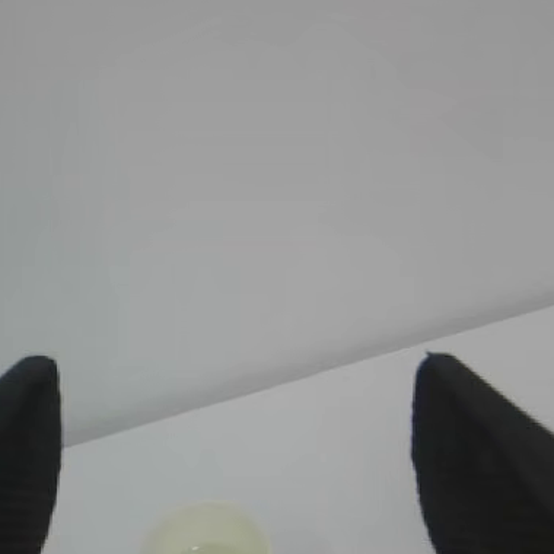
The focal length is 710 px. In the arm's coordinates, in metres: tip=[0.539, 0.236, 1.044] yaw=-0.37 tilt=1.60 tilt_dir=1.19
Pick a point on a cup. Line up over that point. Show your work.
Cup: pixel (206, 553)
Where the gripper would land: below the picture
Gap right in the picture ~ -0.032 m
Gap up in the picture ~ 0.207 m
Picture right, in the arm's axes = (cos(yaw), sin(yaw)) = (cos(-0.37), sin(-0.37)) = (0.932, -0.362)
Picture up, in the arm's axes = (-sin(yaw), cos(yaw)) = (0.362, 0.932)
Move = gap right * picture right + gap up * picture up = -0.032 * (0.932, -0.362) + 0.207 * (0.362, 0.932) = (0.045, 0.205) m
Goal = tip + move = (0.539, 0.236) + (0.045, 0.205) = (0.584, 0.441) m
Distance to move = sqrt(0.045**2 + 0.205**2) = 0.210 m
Already lined up (within 0.02 m)? 0.210 >= 0.02, so no
